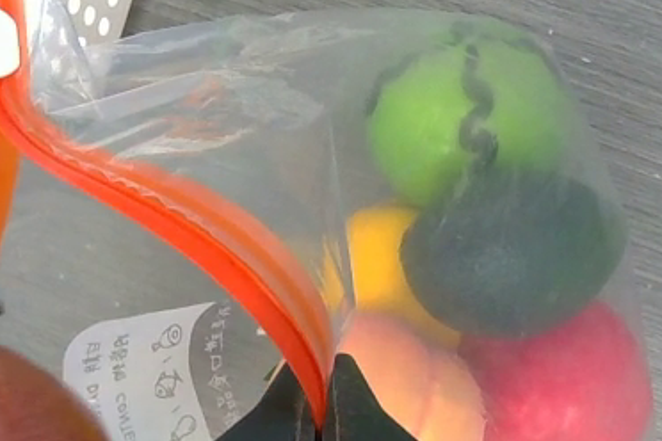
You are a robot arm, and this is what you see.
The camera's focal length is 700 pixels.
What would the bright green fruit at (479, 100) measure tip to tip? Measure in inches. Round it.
I'd say 4 in.
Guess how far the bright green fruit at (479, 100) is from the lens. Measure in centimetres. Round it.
About 34 cm.
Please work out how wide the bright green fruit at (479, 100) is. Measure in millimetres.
Maybe 62 mm.
